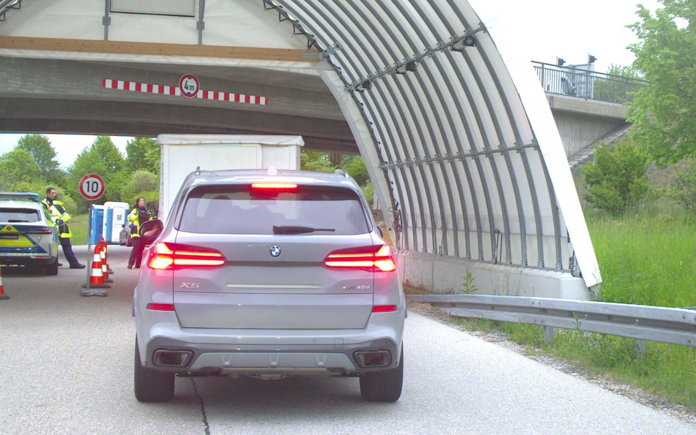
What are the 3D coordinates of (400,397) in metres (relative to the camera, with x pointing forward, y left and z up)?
(9.12, -0.38, -1.29)

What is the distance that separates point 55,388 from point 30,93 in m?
27.3

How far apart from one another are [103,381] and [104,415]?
1.69 meters

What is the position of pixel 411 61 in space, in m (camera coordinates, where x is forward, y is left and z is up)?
(22.30, -1.12, 2.73)

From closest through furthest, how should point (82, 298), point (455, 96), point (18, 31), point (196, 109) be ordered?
1. point (82, 298)
2. point (455, 96)
3. point (18, 31)
4. point (196, 109)

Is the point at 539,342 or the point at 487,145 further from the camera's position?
the point at 487,145

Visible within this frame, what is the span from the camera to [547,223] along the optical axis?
736 inches

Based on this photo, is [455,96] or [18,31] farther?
[18,31]

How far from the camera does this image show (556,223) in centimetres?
1839

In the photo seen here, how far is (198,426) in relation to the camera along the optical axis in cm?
862

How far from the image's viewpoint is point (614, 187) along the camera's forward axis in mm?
36238

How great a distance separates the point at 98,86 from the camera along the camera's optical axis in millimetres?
37370

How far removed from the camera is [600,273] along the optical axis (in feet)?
55.8

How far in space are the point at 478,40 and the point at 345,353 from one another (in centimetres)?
1042

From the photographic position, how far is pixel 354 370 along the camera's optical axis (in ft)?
28.2

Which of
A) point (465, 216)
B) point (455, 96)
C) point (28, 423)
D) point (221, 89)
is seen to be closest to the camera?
point (28, 423)

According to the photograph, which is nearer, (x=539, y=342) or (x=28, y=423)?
(x=28, y=423)

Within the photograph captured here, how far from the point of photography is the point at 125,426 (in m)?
8.43

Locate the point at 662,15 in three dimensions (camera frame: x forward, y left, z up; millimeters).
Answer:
(27512, -6839, 4364)

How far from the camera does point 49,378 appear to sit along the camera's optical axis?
1059 cm

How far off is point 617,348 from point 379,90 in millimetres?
13909

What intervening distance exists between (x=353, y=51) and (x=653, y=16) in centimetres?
706

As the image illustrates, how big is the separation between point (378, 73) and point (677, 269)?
9325 mm
